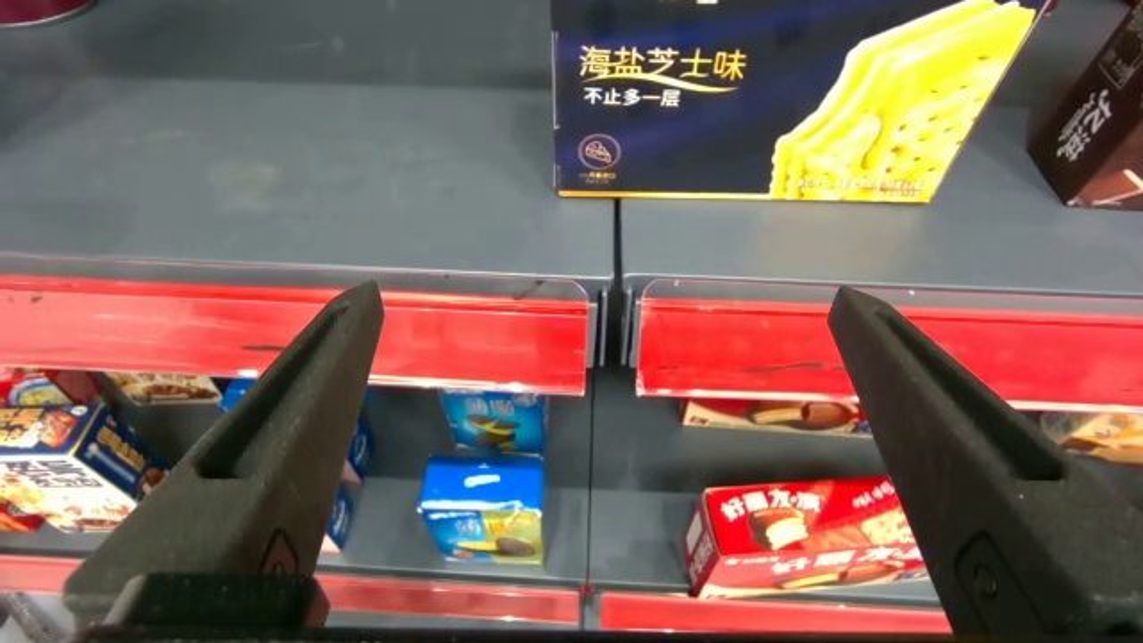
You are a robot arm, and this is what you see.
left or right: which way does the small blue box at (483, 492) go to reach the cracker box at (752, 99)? Right
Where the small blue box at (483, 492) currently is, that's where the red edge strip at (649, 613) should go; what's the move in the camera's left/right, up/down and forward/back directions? Left: 14.2 cm, then up: 13.6 cm, then back: 7.8 cm
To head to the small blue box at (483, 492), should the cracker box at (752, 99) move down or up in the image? Down
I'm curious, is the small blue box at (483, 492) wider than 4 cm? Yes
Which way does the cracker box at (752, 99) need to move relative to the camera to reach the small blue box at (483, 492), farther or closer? Farther
